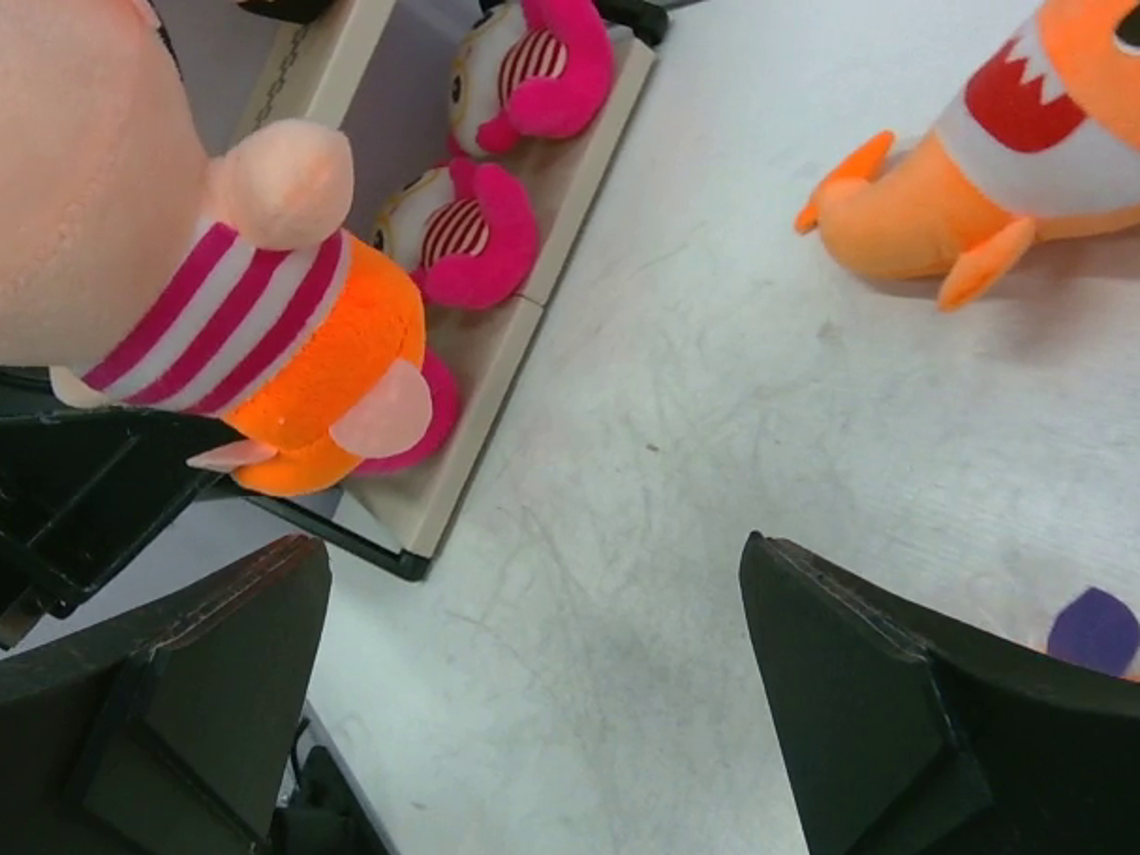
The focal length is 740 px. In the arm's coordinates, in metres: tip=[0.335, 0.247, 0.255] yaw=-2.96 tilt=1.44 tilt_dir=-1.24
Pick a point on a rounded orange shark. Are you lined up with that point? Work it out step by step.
Rounded orange shark: at (1030, 160)
Going straight down, the gripper lands at: (985, 696)
Offset right in the picture ≈ 0.091 m
Offset up in the picture ≈ 0.174 m
Picture right, in the arm's axes = (cos(yaw), sin(yaw)) = (cos(-2.96), sin(-2.96)) = (-0.984, -0.181)
Picture up, in the arm's axes = (-sin(yaw), cos(yaw)) = (0.181, -0.984)
Move = offset right × picture right + offset up × picture up = 0.091 × (-0.984, -0.181) + 0.174 × (0.181, -0.984) = (-0.058, -0.188) m
New position = tip + move = (0.335, 0.247) + (-0.058, -0.188) = (0.277, 0.059) m
Length of the move = √((-0.058)² + (-0.188)²) = 0.197 m
Lined up (within 0.02 m)? 0.197 ≥ 0.02, so no
